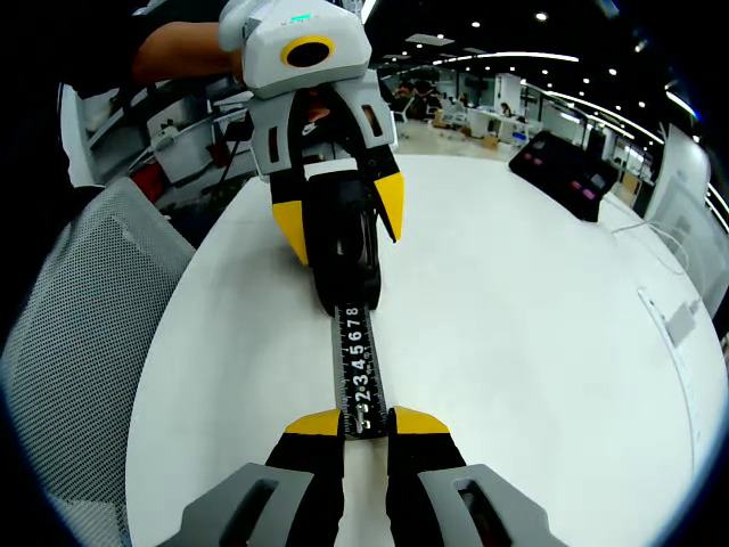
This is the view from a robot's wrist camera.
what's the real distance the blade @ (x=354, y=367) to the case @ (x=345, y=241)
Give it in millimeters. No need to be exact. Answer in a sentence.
The direct distance between the blade @ (x=354, y=367) and the case @ (x=345, y=241) works out to 77 millimeters.
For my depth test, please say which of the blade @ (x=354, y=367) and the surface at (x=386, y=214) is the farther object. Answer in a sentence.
For the blade @ (x=354, y=367) versus the surface at (x=386, y=214), the deeper object is the surface at (x=386, y=214).
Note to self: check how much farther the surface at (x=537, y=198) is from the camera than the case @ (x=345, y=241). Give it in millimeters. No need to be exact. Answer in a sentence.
In this image, the surface at (x=537, y=198) is behind the case @ (x=345, y=241) by roughly 160 millimeters.
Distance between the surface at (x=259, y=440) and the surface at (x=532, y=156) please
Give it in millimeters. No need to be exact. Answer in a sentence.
Measured point to point, the surface at (x=259, y=440) and the surface at (x=532, y=156) are 597 millimeters apart.
